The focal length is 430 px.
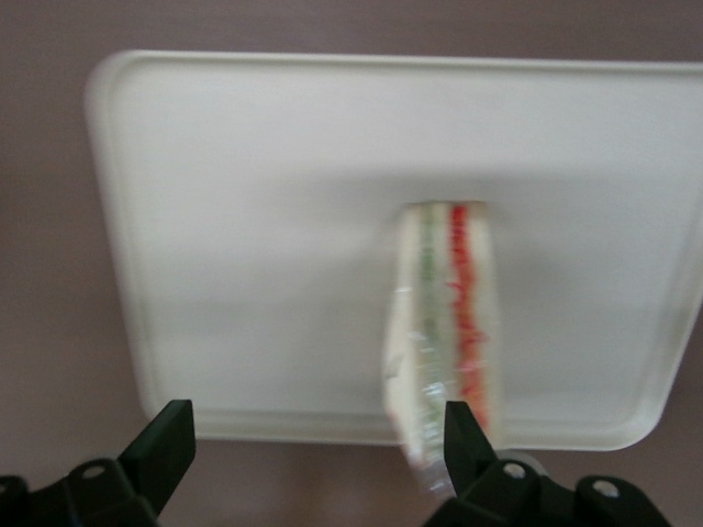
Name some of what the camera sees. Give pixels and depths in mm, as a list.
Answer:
- cream tray (253, 220): 273 mm
- sandwich (445, 317): 238 mm

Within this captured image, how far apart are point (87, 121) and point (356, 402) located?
10.23 inches

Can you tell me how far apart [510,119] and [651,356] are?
199mm

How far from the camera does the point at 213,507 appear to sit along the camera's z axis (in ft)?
1.221

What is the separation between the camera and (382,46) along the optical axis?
0.235 metres

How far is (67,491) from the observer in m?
0.098

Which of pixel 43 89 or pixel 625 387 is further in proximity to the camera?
pixel 625 387

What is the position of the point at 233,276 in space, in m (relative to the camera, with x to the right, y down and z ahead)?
(-0.082, 0.005, 0.288)

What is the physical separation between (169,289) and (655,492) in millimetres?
413

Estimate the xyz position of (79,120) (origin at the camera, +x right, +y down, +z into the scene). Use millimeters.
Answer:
(-166, -90, 256)

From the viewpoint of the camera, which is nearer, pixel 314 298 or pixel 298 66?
pixel 298 66

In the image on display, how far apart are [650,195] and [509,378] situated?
0.497ft

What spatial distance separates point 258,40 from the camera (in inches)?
9.32

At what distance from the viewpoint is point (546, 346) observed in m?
0.300

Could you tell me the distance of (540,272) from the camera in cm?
28.0

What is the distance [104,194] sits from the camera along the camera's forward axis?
0.891ft

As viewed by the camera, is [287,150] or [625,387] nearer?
[287,150]

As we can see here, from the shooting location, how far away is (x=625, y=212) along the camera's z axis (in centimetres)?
26.3
